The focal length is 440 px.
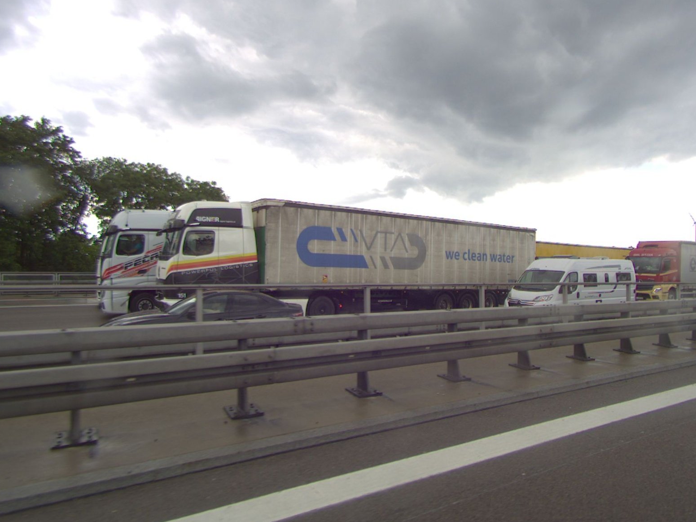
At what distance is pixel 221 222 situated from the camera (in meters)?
13.6

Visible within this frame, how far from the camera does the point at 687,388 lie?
528 centimetres

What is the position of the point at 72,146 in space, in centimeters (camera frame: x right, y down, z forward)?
(-2808, -1122, 4559)

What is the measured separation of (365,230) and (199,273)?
237 inches

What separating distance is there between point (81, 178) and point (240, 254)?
3853 cm

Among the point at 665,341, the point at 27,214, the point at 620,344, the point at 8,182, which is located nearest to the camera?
the point at 620,344

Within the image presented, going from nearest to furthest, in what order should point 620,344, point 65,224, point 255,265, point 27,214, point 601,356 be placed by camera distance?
point 601,356 → point 620,344 → point 255,265 → point 27,214 → point 65,224

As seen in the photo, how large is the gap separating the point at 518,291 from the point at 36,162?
35736 mm

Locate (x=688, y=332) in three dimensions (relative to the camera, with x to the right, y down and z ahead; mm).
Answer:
(6901, 1389, 8826)

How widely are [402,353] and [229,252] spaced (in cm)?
997

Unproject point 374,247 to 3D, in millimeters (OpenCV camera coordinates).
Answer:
(991, -504, 16449)

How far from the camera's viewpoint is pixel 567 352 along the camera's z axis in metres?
6.73

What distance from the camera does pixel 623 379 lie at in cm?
571

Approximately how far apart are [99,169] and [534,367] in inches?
2082

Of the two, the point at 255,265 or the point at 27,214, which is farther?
the point at 27,214

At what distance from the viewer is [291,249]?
14737mm

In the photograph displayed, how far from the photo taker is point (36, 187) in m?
40.1

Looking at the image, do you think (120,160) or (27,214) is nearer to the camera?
(27,214)

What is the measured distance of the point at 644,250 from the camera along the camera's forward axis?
27637 mm

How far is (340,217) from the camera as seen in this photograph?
616 inches

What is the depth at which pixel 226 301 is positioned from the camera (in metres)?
10.4

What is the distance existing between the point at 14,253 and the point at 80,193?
25.0ft

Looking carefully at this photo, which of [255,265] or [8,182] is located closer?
[255,265]
